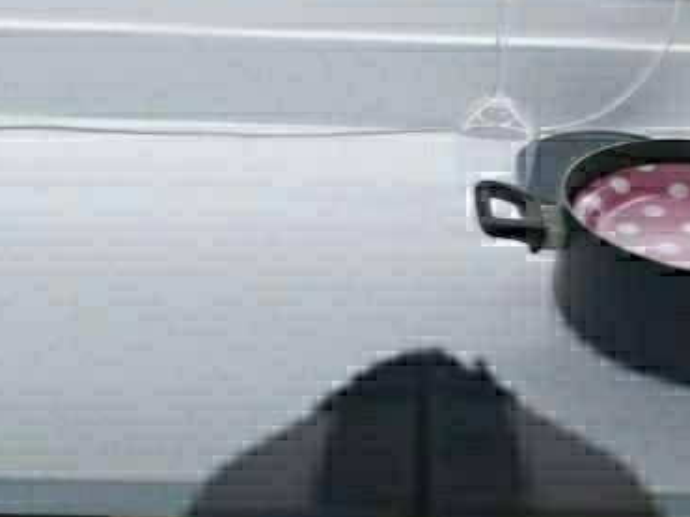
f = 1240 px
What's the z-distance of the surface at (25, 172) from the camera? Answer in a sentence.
From the viewpoint of this photo, the surface at (25, 172) is 114.7 centimetres away.
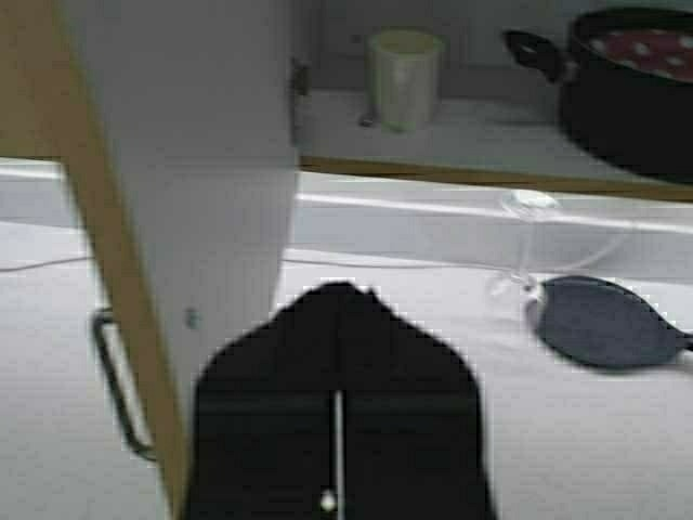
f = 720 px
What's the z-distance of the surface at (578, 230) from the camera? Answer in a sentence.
From the viewpoint of this photo, the surface at (578, 230) is 104.4 centimetres away.
